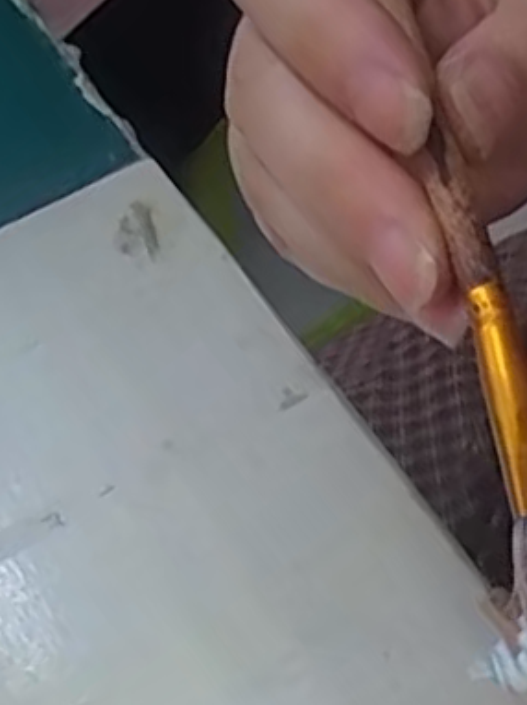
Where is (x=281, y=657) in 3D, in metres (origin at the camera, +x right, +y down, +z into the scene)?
(0.004, 0.071, 0.245)

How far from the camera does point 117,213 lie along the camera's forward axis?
1.089 feet

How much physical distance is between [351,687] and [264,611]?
2.8 centimetres

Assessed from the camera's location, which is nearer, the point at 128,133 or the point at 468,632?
the point at 468,632

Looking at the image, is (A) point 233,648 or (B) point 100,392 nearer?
(A) point 233,648

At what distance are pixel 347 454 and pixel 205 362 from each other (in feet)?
0.17

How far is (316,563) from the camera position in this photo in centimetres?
25.7

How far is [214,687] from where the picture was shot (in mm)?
244

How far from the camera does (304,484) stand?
27.1 cm

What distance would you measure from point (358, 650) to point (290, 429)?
0.06m

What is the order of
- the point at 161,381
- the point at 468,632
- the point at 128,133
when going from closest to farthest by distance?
1. the point at 468,632
2. the point at 161,381
3. the point at 128,133

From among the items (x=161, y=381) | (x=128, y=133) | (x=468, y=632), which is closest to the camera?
(x=468, y=632)

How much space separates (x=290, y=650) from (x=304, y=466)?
49 millimetres

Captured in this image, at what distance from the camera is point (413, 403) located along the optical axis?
44.9 centimetres

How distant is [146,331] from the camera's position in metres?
0.31

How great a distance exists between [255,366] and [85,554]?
67 mm

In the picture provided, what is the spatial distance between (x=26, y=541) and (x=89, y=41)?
0.48 metres

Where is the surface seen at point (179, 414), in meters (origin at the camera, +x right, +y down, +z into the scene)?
(-0.022, 0.017, 0.287)

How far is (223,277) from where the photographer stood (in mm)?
314

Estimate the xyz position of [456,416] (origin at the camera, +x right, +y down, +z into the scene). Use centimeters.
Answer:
(8.0, 2.7, 43.4)

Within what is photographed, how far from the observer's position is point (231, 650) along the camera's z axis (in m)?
0.25

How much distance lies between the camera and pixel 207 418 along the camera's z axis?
285 mm
